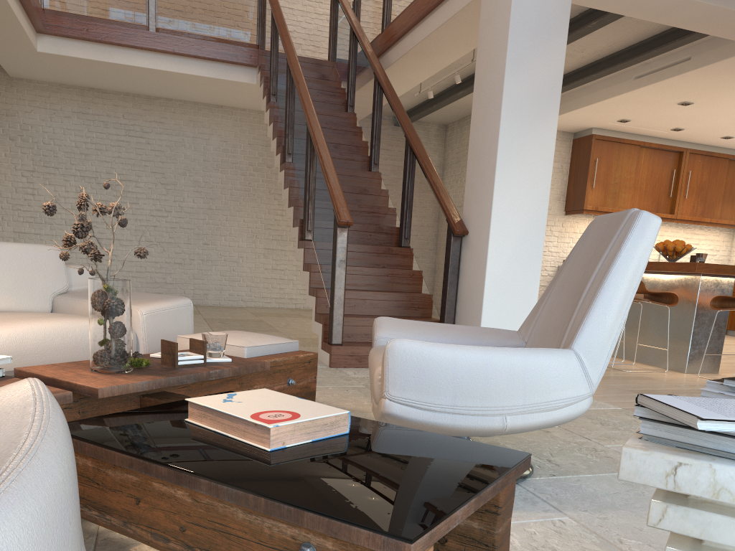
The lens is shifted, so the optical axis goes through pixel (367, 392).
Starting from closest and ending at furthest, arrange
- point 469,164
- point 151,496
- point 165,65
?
1. point 151,496
2. point 469,164
3. point 165,65

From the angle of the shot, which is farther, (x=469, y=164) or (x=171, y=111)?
(x=171, y=111)

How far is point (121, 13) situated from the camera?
7154 mm

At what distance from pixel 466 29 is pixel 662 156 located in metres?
5.01

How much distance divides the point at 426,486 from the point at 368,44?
6.70m

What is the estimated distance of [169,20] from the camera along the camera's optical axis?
7.32m

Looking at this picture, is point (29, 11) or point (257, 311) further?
point (257, 311)

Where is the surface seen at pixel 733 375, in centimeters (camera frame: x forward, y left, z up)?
(544, -318, 14)

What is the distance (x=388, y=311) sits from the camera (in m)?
5.13

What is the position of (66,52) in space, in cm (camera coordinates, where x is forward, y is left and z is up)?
(708, 341, 384)

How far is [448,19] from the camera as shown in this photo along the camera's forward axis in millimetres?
5391

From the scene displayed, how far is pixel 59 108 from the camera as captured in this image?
8372mm

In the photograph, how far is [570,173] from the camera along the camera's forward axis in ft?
30.1

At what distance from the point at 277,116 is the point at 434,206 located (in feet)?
8.62

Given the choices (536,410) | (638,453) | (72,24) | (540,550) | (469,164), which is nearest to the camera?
(638,453)

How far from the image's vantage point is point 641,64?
6.74m

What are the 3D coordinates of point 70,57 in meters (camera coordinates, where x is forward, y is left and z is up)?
(7.15, 3.39, 3.82)

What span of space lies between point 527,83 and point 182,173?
6.18 meters

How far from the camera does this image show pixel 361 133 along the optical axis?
6.98 meters

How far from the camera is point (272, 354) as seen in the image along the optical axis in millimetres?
2645

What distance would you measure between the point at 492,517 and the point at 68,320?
86.7 inches

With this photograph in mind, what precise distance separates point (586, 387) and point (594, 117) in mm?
7374
